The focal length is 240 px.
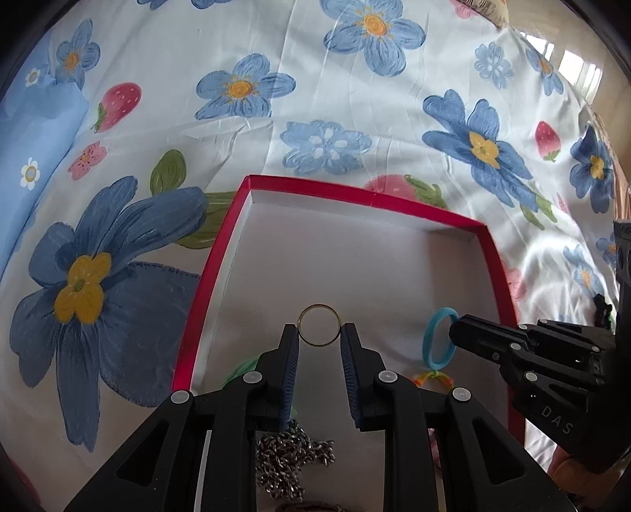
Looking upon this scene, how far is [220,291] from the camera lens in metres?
0.143

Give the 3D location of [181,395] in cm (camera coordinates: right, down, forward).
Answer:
(-4.8, 4.4, 6.7)

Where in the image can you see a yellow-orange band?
[436, 375]

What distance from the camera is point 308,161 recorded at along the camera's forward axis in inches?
10.25

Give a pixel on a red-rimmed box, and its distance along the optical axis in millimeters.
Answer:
[221, 252], 142 millimeters

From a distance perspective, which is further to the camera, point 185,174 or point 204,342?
point 185,174

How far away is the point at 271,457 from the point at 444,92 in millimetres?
521

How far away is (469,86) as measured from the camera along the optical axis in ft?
0.968

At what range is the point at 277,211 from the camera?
18.5 centimetres

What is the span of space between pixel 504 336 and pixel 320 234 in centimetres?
14.5

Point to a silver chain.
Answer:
(288, 453)

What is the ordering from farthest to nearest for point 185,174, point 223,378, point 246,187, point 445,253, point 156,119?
1. point 156,119
2. point 185,174
3. point 445,253
4. point 246,187
5. point 223,378

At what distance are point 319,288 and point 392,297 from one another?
51mm

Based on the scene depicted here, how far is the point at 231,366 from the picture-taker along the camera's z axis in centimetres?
12.5

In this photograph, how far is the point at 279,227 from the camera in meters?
0.179

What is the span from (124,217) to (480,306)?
0.338 metres

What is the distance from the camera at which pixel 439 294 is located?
0.170 metres

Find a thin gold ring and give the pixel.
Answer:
(318, 309)

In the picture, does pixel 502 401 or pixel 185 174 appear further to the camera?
pixel 185 174

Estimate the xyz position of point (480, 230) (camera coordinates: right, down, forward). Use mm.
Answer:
(148, -36, 188)

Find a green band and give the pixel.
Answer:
(236, 372)

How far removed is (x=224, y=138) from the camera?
24.7 cm
